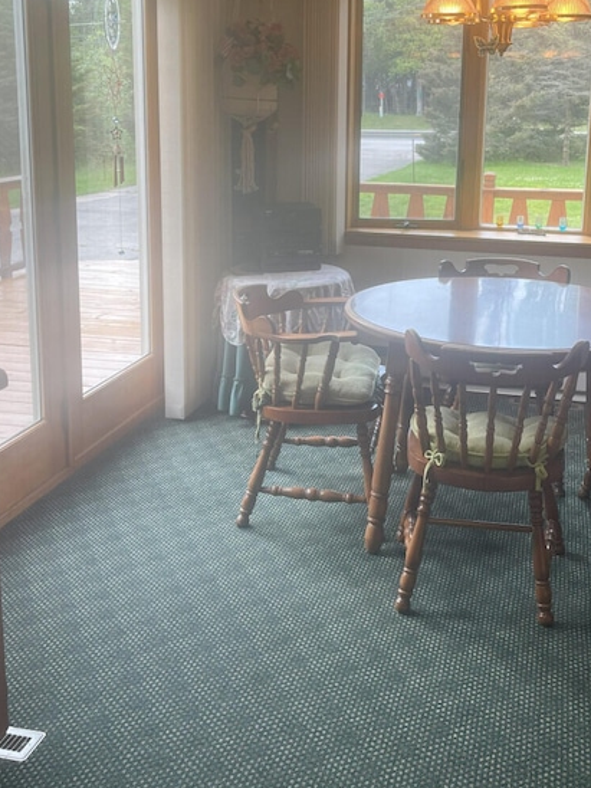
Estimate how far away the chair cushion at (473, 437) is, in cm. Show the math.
Edges: (410, 421), (551, 434)
True span ≈ 40.9 cm
Span in the image = √((551 - 410)² + (434 - 421)²) = 142 px
Focal length ≈ 870 px
Distance from the camera = focal length · true span / span in the image = 870 · 40.9 / 142 = 250.6 cm
